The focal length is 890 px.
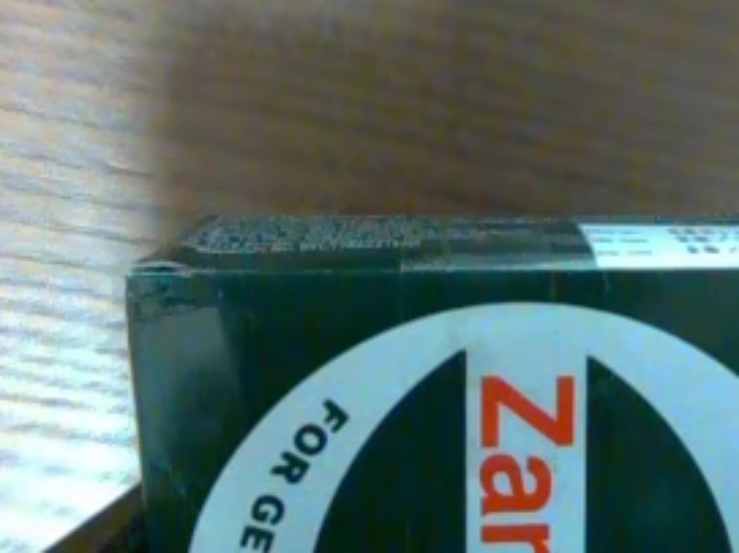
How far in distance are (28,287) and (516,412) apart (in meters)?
0.079

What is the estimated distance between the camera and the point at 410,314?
6.9cm

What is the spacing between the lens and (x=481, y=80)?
0.380 ft

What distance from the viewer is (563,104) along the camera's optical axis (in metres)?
0.116

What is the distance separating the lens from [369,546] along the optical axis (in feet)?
0.239

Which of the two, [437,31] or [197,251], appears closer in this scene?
[197,251]

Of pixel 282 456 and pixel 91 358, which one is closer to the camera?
pixel 282 456

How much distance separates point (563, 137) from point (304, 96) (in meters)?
0.035

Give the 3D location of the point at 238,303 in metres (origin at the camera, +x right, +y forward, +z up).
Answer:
(-0.010, 0.070, -0.002)

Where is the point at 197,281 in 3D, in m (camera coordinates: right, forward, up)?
(-0.013, 0.070, 0.000)

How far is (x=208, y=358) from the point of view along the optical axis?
71 millimetres

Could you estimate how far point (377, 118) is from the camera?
0.118 m

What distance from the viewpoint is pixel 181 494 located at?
0.074m

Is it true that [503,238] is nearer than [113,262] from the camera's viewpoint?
Yes

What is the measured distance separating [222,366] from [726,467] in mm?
41

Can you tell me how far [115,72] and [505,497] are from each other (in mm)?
78

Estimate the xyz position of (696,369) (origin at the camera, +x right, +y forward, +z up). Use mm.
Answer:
(26, 68, -7)

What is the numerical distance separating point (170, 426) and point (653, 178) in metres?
0.074

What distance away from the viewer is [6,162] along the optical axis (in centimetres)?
12.1

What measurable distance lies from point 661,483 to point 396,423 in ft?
0.071

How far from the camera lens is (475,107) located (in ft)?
0.383
